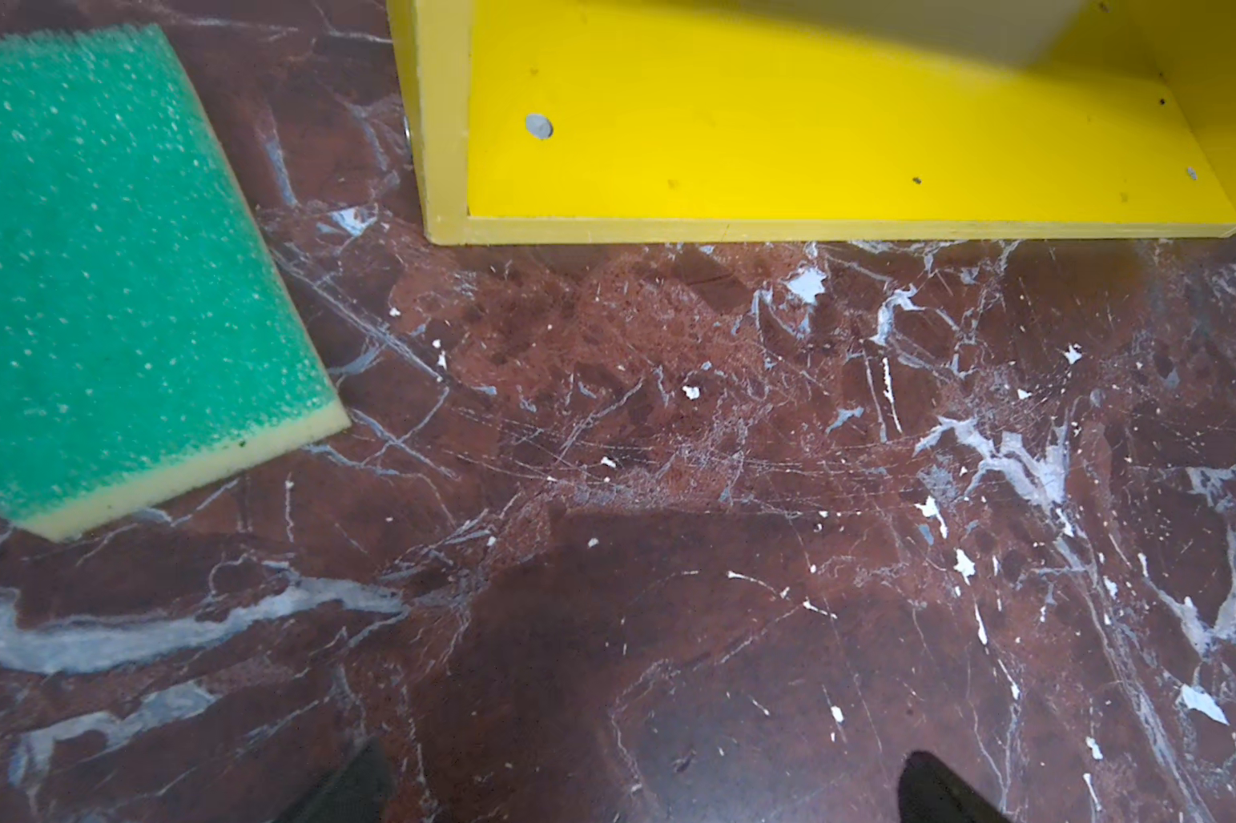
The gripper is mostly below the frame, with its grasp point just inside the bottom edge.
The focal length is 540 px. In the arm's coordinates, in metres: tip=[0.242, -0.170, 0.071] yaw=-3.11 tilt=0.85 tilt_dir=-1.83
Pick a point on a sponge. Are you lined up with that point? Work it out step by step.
Sponge: pixel (131, 375)
Spot straight below the gripper: (560, 750)
Offset right in the image ≈ -0.110 m
Offset up in the image ≈ 0.080 m
Image right, in the arm's axes = (cos(yaw), sin(yaw)) = (cos(-3.11), sin(-3.11)) = (-1.000, -0.032)
Image up, in the arm's axes = (-sin(yaw), cos(yaw)) = (0.032, -1.000)
Move = offset right × image right + offset up × image up = -0.110 × (-1.000, -0.032) + 0.080 × (0.032, -1.000) = (0.113, -0.076) m
Goal = tip + move = (0.242, -0.170) + (0.113, -0.076) = (0.355, -0.246) m
Length of the move = √(0.113² + (-0.076)²) = 0.136 m
Lined up (within 0.02 m)? 0.136 ≥ 0.02, so no
